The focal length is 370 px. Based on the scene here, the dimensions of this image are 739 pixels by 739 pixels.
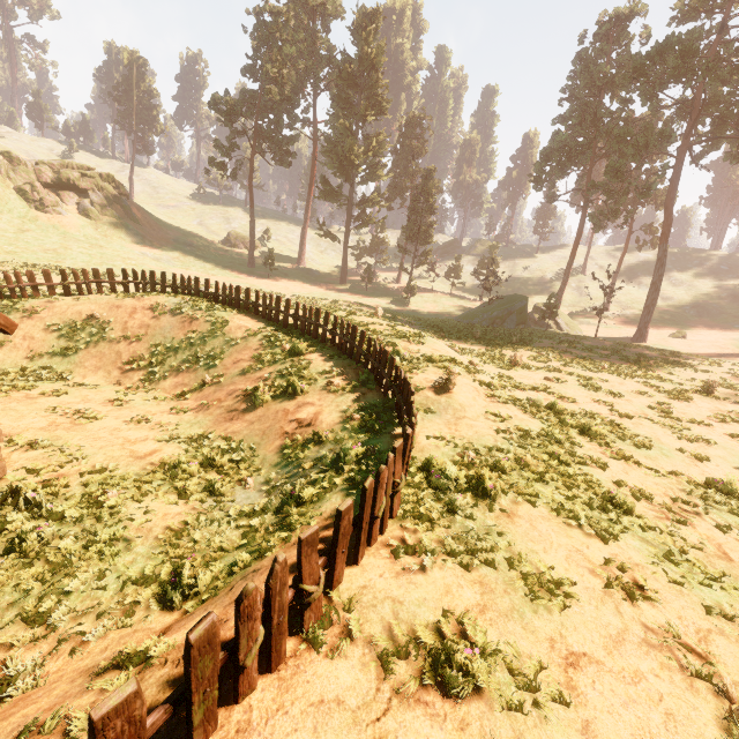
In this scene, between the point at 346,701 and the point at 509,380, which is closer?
the point at 346,701

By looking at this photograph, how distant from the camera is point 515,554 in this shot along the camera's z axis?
5590 mm

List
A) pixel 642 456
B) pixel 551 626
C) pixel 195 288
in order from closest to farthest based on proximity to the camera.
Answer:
pixel 551 626
pixel 642 456
pixel 195 288

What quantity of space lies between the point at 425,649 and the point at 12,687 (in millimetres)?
4640

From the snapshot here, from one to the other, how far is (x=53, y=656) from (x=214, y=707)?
10.6 ft

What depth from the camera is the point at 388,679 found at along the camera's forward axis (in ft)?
11.9

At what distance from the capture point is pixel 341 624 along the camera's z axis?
167 inches

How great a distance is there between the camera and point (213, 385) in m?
13.7

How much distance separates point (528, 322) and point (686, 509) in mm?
31831

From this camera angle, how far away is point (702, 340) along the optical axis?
36969 millimetres

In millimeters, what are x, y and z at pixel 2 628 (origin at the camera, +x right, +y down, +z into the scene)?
(-4918, 3478, 4957)

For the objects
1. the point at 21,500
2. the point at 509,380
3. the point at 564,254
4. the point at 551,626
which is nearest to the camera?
the point at 551,626

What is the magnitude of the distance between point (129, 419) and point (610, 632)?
12.5 m

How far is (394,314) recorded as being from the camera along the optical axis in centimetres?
3675

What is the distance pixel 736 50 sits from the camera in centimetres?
2909

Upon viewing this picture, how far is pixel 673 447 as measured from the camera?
1120 centimetres

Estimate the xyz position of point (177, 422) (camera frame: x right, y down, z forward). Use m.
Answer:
(-6.06, 1.66, 11.66)

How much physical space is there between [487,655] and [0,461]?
392 inches

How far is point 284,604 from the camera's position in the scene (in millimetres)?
3674

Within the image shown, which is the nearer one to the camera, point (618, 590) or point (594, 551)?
point (618, 590)

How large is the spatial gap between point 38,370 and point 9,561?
11600 mm

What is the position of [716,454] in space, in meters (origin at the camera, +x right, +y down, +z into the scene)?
(10.58, 2.59, 11.27)

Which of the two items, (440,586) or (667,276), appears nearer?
(440,586)
